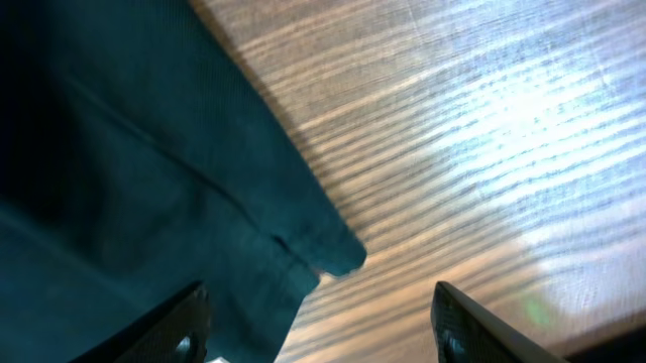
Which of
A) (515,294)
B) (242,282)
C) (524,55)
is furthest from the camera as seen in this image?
(515,294)

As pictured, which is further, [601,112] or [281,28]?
[601,112]

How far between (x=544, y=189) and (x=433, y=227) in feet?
0.195

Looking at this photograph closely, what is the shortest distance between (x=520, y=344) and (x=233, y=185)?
0.112 m

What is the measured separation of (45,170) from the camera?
12.4cm

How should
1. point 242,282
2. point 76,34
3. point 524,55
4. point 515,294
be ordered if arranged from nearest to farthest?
point 76,34, point 524,55, point 242,282, point 515,294

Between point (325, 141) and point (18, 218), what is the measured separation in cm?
12.5

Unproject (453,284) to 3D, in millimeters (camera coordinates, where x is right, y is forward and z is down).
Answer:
(72, 181, 57)

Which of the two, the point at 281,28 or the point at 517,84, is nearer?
the point at 281,28

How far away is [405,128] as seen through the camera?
13.9 centimetres

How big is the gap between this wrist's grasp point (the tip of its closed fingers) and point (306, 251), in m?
0.062

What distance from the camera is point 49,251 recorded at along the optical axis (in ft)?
0.449

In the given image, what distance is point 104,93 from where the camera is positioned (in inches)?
4.62

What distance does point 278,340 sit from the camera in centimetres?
17.8

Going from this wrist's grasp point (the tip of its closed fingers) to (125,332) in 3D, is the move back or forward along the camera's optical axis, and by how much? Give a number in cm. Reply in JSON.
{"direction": "back", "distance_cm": 3.0}

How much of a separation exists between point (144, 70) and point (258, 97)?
41mm

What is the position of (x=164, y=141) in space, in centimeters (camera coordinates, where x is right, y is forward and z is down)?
(-6.2, 12.7, -1.6)

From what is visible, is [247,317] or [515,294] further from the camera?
[515,294]

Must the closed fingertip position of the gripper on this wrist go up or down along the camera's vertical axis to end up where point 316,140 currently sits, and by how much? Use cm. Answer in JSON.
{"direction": "up", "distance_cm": 5.1}

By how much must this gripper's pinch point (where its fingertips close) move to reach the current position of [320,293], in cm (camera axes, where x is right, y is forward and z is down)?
(-0.1, 7.5, 2.4)

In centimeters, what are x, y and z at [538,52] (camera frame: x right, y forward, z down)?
(8.9, 13.4, -5.4)

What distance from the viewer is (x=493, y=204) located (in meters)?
0.162

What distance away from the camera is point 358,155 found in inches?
5.58

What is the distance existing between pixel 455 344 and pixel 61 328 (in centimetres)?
17.7

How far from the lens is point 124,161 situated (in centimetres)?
12.8

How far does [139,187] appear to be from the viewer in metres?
0.133

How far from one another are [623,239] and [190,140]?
9.34 inches
